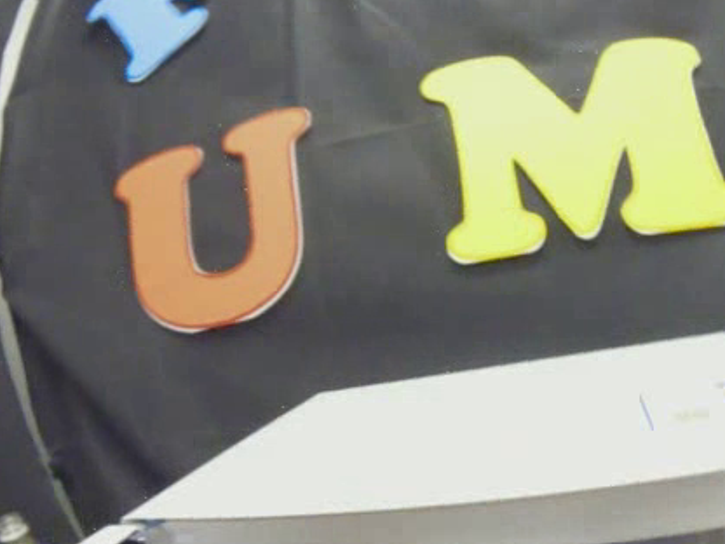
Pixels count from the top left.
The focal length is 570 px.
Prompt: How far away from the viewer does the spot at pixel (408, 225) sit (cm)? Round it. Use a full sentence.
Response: The camera is separated from the spot at pixel (408, 225) by 69 centimetres.

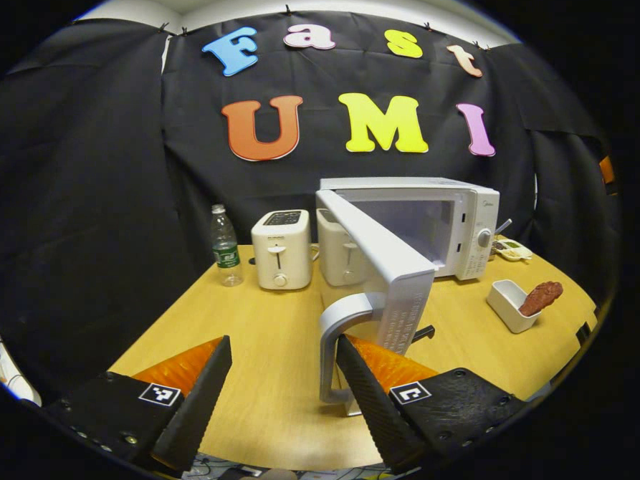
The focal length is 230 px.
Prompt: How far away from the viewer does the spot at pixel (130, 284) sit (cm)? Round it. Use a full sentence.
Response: The camera is separated from the spot at pixel (130, 284) by 55 centimetres.

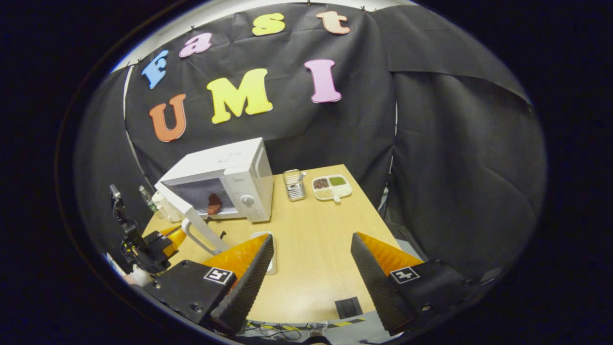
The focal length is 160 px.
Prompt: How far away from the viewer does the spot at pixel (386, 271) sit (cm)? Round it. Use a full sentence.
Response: The camera is separated from the spot at pixel (386, 271) by 7 centimetres.

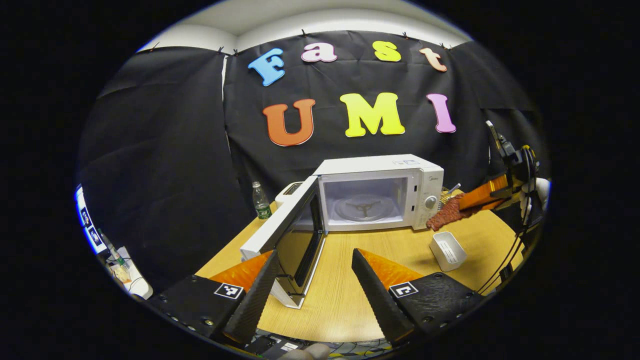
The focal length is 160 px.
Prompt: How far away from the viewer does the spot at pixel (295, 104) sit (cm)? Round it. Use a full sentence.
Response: The camera is separated from the spot at pixel (295, 104) by 78 centimetres.

